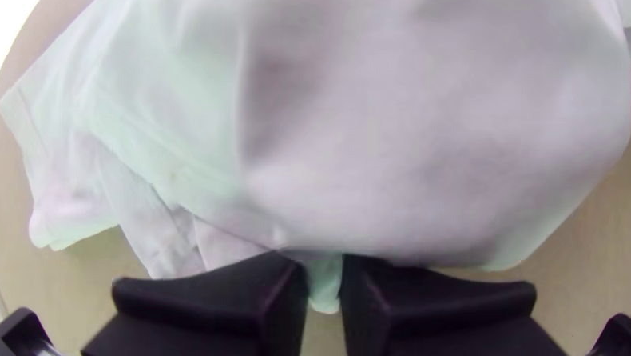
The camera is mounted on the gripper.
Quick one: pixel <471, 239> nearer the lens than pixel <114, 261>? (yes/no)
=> Yes
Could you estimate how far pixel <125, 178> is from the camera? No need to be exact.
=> 11 cm
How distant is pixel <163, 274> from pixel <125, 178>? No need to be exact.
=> 5 cm
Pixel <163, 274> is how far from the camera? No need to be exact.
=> 11 cm
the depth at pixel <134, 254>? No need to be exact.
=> 13 cm
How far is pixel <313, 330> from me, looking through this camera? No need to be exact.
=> 12 cm
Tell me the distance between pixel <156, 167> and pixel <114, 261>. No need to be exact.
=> 8 cm
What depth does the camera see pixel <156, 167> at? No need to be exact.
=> 11 cm
